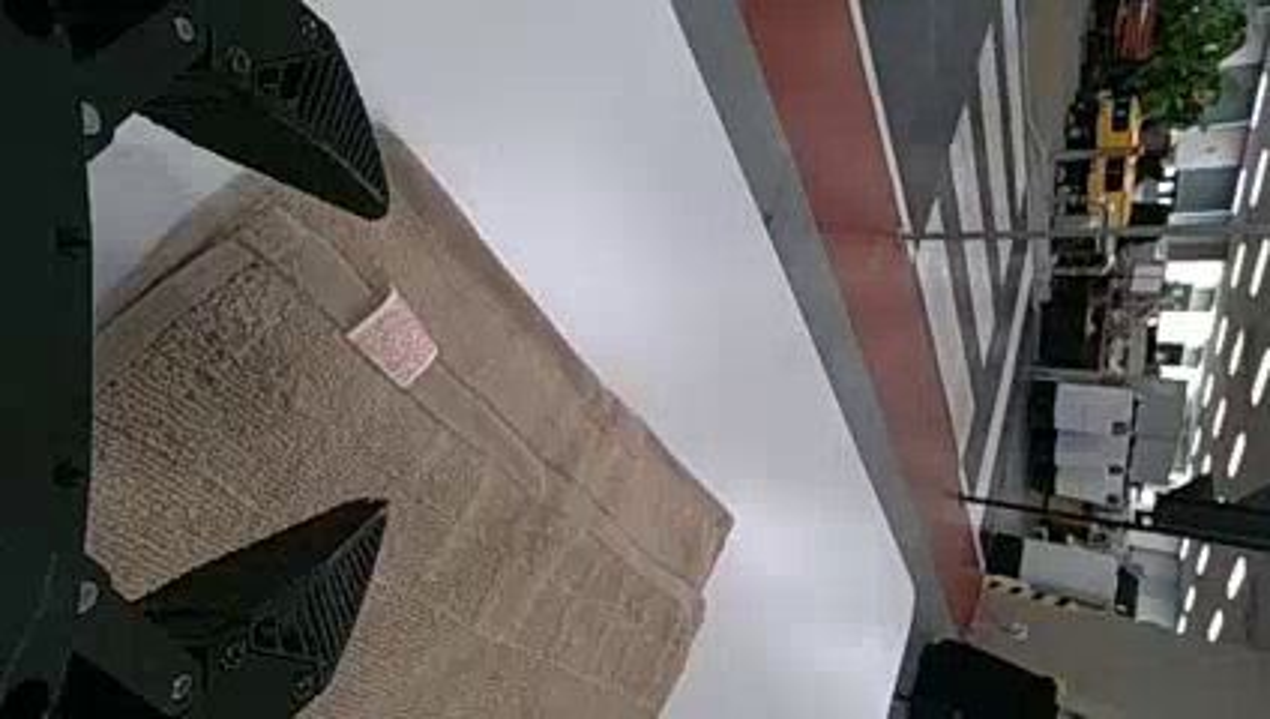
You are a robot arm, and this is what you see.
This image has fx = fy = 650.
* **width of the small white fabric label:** 2.6 cm
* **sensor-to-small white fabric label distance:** 22.0 cm
